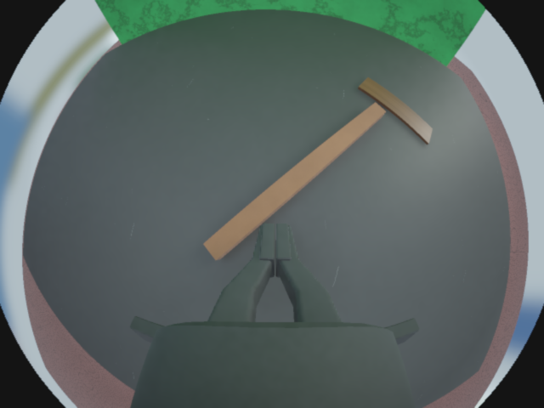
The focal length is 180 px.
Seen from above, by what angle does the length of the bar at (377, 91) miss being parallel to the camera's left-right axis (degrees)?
40°.
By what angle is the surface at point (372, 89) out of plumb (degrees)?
89°.
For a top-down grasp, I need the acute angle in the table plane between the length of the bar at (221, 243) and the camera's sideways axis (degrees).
41°.
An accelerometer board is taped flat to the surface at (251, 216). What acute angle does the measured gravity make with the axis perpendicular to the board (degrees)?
0°.
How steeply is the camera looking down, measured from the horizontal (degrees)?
77°.
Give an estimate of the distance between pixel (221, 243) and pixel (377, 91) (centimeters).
23.3 centimetres.
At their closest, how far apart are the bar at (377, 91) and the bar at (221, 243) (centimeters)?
1.8 centimetres.
